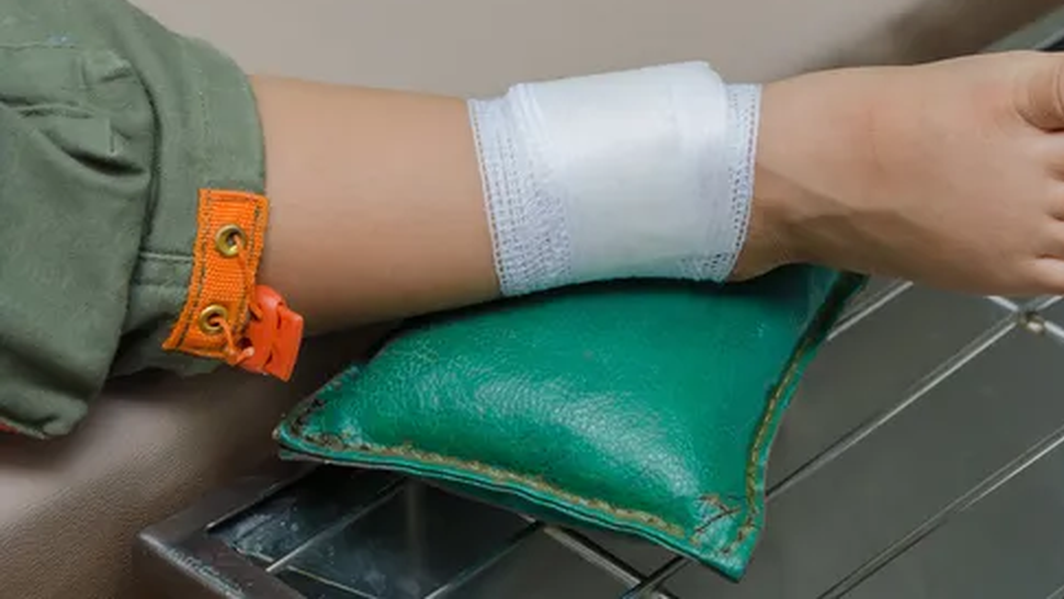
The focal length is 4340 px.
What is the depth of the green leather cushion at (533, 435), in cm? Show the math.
Edge pixels: (279, 423), (751, 556)
Real span ≈ 16.6 cm
Apparent span = sqrt((751 - 279)^2 + (556 - 423)^2) = 490 px
Distance = focal length * real span / apparent span = 4340 * 16.6 / 490 = 147.0 cm
